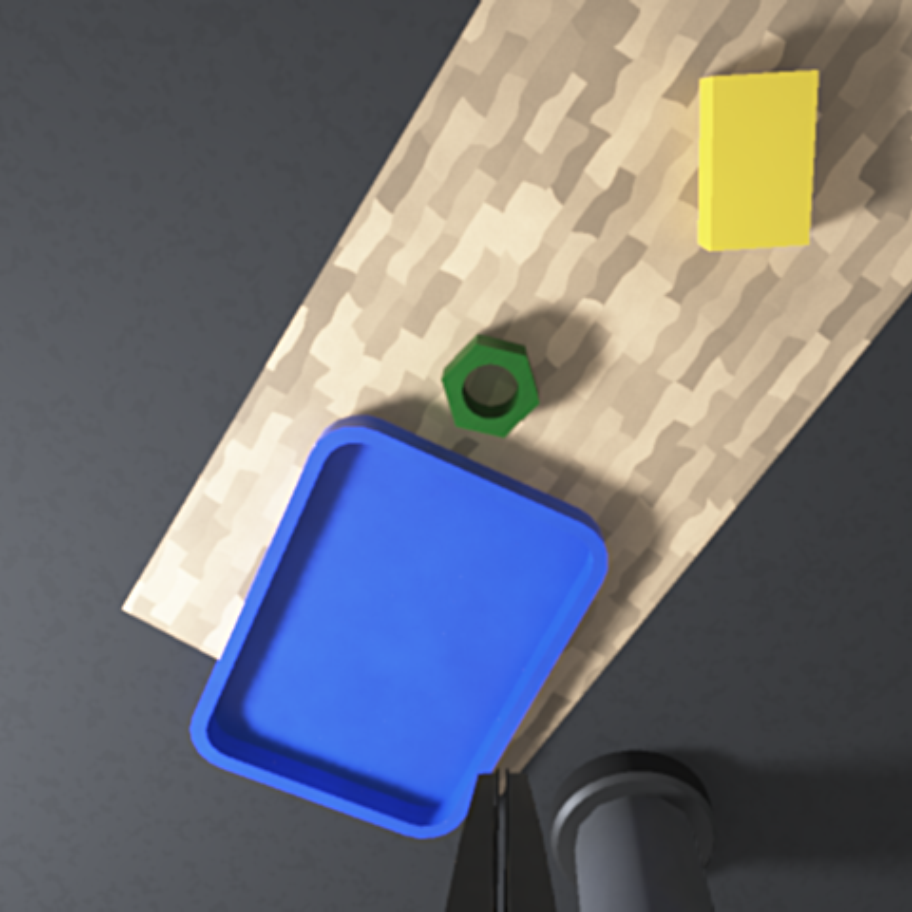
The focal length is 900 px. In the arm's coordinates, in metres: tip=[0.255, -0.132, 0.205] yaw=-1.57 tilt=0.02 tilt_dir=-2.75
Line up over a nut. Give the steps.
Nut: pixel (491, 413)
Spot straight below the gripper: (503, 388)
Error right in the picture: about -0.005 m
Error up in the picture: about -0.008 m
Picture right, in the arm's axes = (cos(yaw), sin(yaw)) = (cos(-1.57), sin(-1.57)) = (0.001, -1.000)
Picture up, in the arm's axes = (-sin(yaw), cos(yaw)) = (1.000, 0.001)
Move = error right * picture right + error up * picture up = -0.005 * (0.001, -1.000) + (-0.008) * (1.000, 0.001) = (-0.008, 0.005) m
Goal = tip + move = (0.255, -0.132) + (-0.008, 0.005) = (0.247, -0.127) m
Distance to move = sqrt((-0.008)^2 + 0.005^2) = 0.009 m
Lined up before the move (within 0.02 m)? 0.009 < 0.02, so yes
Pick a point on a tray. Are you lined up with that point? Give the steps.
Tray: pixel (398, 627)
Spot straight below the gripper: (503, 388)
Error right in the picture: about -0.052 m
Error up in the picture: about -0.124 m
Picture right, in the arm's axes = (cos(yaw), sin(yaw)) = (cos(-1.57), sin(-1.57)) = (0.001, -1.000)
Picture up, in the arm's axes = (-sin(yaw), cos(yaw)) = (1.000, 0.001)
Move = error right * picture right + error up * picture up = -0.052 * (0.001, -1.000) + (-0.124) * (1.000, 0.001) = (-0.124, 0.052) m
Goal = tip + move = (0.255, -0.132) + (-0.124, 0.052) = (0.131, -0.080) m
Distance to move = sqrt((-0.124)^2 + 0.052^2) = 0.134 m
Lined up (within 0.02 m)? 0.134 >= 0.02, so no
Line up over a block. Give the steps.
Block: pixel (757, 160)
Spot straight below the gripper: (503, 388)
Error right in the picture: about 0.100 m
Error up in the picture: about 0.102 m
Picture right, in the arm's axes = (cos(yaw), sin(yaw)) = (cos(-1.57), sin(-1.57)) = (0.001, -1.000)
Picture up, in the arm's axes = (-sin(yaw), cos(yaw)) = (1.000, 0.001)
Move = error right * picture right + error up * picture up = 0.100 * (0.001, -1.000) + 0.102 * (1.000, 0.001) = (0.102, -0.100) m
Goal = tip + move = (0.255, -0.132) + (0.102, -0.100) = (0.357, -0.232) m
Distance to move = sqrt(0.102^2 + (-0.100)^2) = 0.143 m
Lined up before the move (within 0.02 m)? 0.143 >= 0.02, so no
